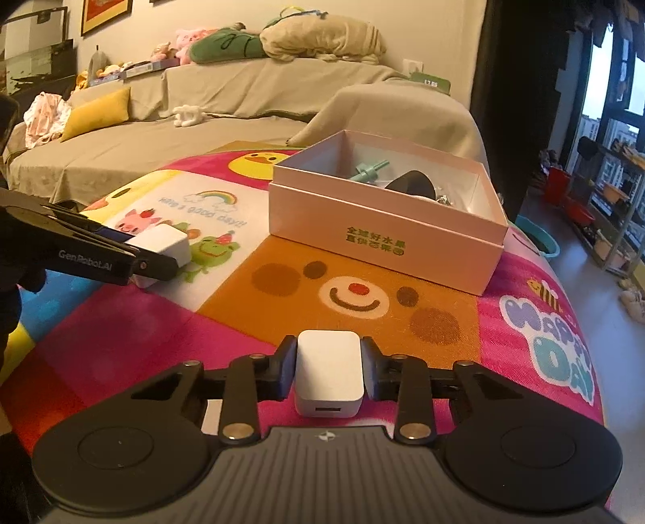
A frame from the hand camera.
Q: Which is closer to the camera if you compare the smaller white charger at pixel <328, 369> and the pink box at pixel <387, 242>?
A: The smaller white charger
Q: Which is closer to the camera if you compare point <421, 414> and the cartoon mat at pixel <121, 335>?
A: Point <421, 414>
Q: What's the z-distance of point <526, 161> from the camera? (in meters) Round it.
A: 0.85 meters
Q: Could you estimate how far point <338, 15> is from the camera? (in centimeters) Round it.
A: 85 centimeters
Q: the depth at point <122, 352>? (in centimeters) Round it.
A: 16 centimeters
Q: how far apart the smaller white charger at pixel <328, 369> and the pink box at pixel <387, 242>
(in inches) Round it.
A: 6 inches
